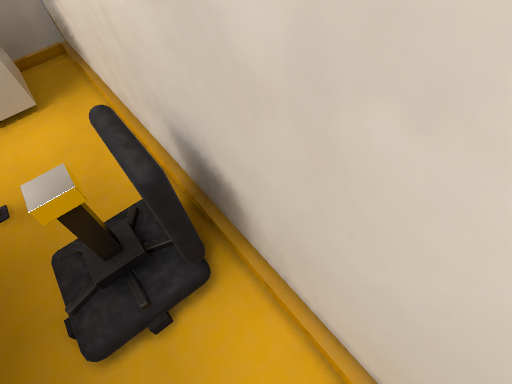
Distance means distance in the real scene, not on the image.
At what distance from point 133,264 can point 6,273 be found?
0.673 metres

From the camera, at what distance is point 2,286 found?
1253mm

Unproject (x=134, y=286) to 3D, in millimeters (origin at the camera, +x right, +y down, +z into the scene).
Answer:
(-404, 315, 1032)

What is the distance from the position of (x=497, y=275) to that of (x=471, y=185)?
100 mm

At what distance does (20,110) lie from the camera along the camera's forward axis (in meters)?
2.013

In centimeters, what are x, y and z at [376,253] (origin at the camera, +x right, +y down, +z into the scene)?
(17.3, 8.8, 44.6)

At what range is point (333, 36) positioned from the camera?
0.289 m

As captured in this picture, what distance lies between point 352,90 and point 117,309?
102.0 cm

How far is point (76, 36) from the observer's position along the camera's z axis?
1884 millimetres

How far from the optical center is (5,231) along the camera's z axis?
4.727 ft

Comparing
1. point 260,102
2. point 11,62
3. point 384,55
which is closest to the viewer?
point 384,55

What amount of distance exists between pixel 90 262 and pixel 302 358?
2.488 feet

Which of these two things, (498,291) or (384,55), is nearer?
(384,55)

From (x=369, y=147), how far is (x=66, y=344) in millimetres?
1212

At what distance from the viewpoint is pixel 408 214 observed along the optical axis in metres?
0.343

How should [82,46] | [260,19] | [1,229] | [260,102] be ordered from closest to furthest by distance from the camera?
[260,19], [260,102], [1,229], [82,46]

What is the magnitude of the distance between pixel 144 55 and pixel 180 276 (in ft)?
2.295

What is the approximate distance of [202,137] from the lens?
0.853m

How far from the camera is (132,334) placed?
1.003m

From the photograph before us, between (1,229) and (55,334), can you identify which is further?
(1,229)

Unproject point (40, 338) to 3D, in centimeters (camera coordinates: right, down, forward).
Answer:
(-76.1, 51.7, 109.5)

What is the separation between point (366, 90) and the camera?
0.960ft

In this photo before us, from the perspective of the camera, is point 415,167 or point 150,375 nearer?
point 415,167
